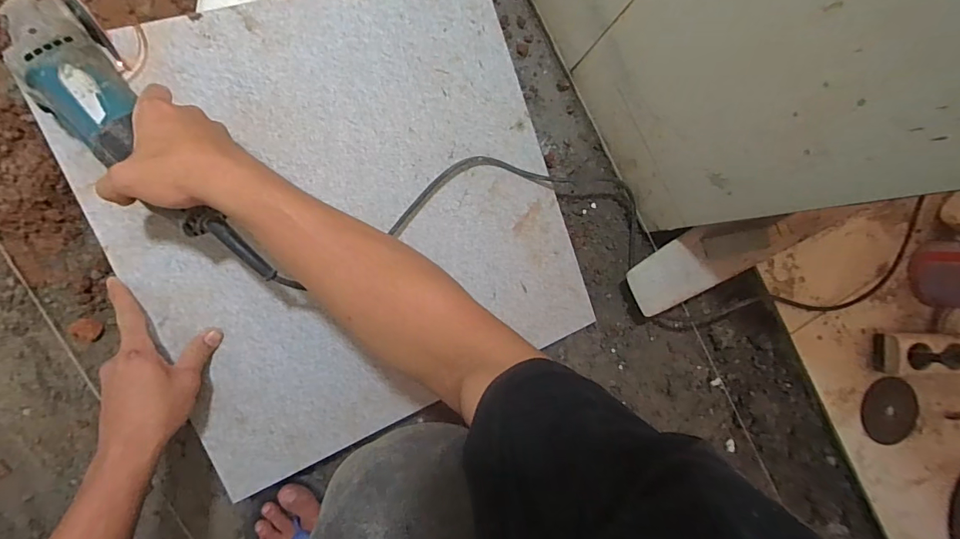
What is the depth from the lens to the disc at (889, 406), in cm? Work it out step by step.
Edges: (889, 376), (889, 445)
Actual size across the line of sight: about 10.0 cm
Apparent size = 445 - 376 = 69 px
Focal length: about 460 px
Depth = focal length * actual size / apparent size = 460 * 10.0 / 69 = 66.7 cm
